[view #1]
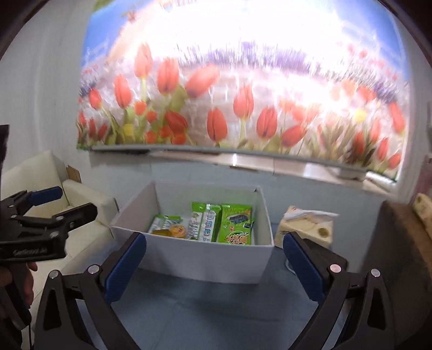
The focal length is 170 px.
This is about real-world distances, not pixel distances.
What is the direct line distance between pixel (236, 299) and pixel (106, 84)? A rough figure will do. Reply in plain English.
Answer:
Close to 78 cm.
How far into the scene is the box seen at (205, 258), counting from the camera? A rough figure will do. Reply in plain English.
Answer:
Approximately 25 cm.
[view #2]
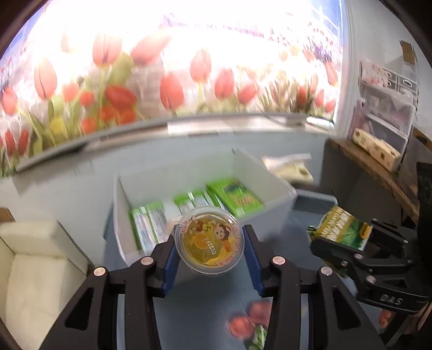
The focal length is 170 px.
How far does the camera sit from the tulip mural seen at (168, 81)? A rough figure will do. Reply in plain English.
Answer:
Depth: 33 cm.
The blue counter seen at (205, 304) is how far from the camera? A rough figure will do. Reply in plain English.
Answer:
22 cm, roughly.
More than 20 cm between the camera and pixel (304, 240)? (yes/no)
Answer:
Yes
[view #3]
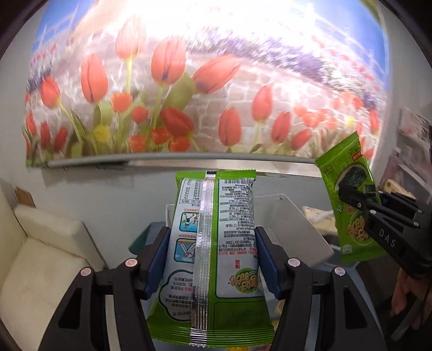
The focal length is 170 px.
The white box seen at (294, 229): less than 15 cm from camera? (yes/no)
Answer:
No
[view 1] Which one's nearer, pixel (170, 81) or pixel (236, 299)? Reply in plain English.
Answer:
Should be pixel (236, 299).
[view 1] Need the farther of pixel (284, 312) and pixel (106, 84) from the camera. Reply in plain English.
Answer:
Pixel (106, 84) sits farther back.
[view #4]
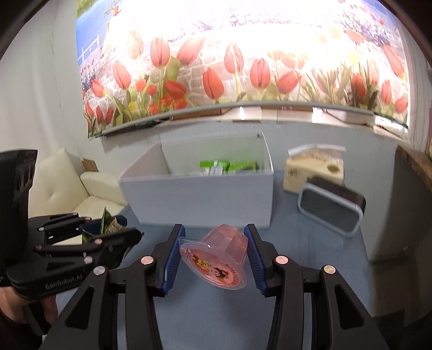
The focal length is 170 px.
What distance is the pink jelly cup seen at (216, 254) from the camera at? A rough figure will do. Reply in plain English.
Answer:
9 cm or so.
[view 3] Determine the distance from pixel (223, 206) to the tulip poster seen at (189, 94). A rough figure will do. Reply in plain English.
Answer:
Approximately 31 cm.
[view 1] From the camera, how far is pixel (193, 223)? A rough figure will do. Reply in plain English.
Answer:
About 40 cm from the camera.
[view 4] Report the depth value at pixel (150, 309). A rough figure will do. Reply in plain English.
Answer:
Around 5 cm.
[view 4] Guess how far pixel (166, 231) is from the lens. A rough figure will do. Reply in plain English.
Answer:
Pixel (166, 231) sits about 32 cm away.
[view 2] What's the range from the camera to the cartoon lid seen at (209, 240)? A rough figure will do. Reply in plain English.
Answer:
About 10 cm from the camera.
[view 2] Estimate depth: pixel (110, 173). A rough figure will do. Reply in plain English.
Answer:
It's 44 cm away.
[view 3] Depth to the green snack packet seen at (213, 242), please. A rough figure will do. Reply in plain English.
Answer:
Its depth is about 10 cm.
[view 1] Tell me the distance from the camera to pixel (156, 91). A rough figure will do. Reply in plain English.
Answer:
Roughly 44 cm from the viewpoint.
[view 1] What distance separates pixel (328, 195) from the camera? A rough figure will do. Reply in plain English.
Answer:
Maybe 44 cm.
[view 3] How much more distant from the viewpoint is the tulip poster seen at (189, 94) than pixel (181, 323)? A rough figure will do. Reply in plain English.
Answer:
Close to 26 cm.
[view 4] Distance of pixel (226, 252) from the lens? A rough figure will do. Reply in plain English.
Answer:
It's 9 cm away.
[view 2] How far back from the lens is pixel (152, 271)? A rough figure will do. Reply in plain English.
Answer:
Its depth is about 7 cm.
